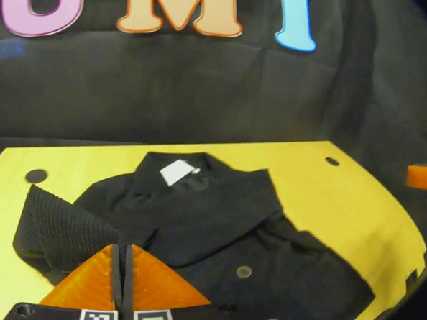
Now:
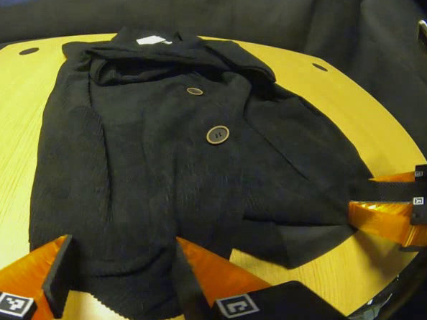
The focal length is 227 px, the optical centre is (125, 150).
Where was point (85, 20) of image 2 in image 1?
[91, 120]
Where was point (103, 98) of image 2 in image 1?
hidden
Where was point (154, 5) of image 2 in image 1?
[171, 103]
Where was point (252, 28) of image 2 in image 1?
[271, 123]
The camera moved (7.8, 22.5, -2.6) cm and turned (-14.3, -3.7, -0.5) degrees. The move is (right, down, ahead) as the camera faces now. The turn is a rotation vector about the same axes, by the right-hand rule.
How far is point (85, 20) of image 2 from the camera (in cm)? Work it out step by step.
In image 1: (91, 120)
Lens distortion: too large to triangulate
Depth ≈ 61.8 cm
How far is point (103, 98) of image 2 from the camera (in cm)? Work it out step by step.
In image 1: hidden, so can't triangulate
Depth ≈ 27.7 cm
